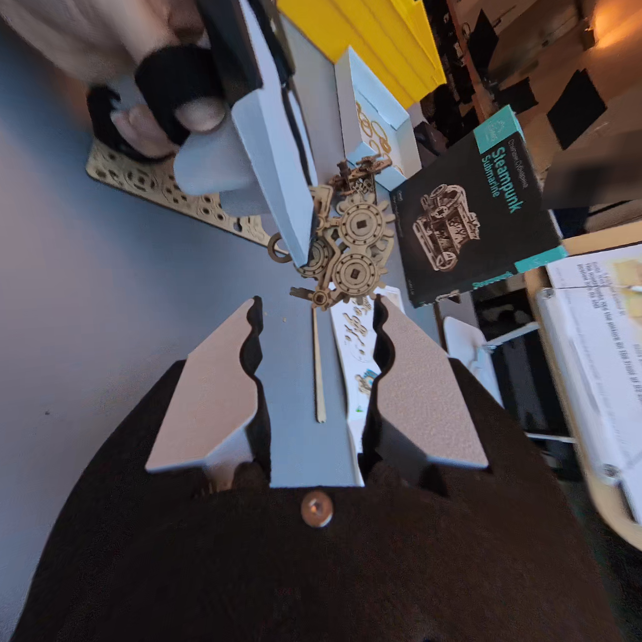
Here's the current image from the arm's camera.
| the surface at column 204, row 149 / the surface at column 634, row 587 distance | 569.5 cm |
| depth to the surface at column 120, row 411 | 14.6 cm |
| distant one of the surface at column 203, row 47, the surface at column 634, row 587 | the surface at column 634, row 587 |
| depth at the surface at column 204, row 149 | 12.0 cm |
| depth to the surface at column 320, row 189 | 12.6 cm |
